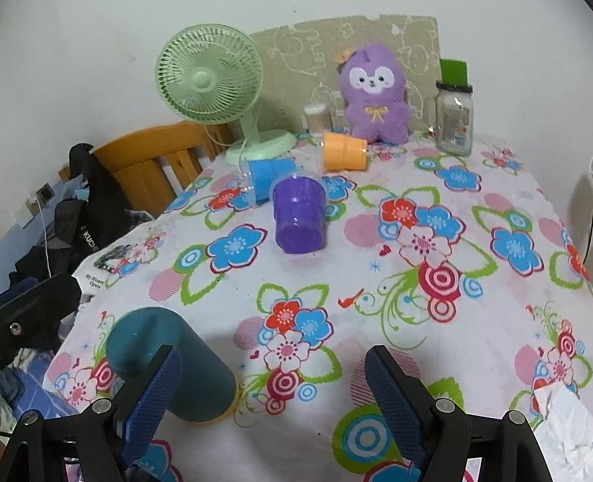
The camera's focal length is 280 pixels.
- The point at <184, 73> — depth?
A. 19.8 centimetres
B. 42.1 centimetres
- B. 42.1 centimetres
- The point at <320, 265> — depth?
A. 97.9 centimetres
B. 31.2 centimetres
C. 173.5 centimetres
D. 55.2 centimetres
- B. 31.2 centimetres
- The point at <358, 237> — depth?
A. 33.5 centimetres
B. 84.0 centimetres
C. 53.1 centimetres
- A. 33.5 centimetres
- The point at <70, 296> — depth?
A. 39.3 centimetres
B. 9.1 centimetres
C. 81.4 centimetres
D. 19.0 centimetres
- B. 9.1 centimetres
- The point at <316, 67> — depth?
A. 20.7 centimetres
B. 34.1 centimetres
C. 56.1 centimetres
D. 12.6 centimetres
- C. 56.1 centimetres
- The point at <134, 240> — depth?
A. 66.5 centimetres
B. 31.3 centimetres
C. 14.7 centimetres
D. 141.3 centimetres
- A. 66.5 centimetres
